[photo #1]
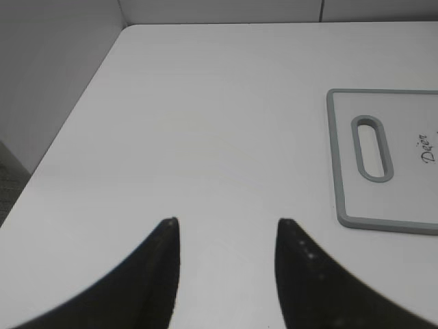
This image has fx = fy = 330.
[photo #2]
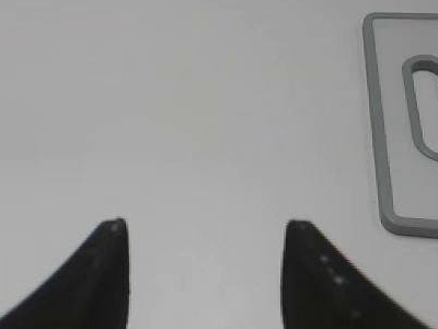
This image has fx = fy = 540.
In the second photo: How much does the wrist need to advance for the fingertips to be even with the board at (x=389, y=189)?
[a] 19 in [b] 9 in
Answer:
[b]
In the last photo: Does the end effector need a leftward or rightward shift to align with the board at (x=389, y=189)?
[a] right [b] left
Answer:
[a]
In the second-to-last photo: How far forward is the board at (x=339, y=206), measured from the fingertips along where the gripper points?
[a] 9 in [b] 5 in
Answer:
[a]
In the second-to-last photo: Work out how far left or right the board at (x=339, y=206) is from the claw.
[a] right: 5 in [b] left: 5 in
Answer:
[a]
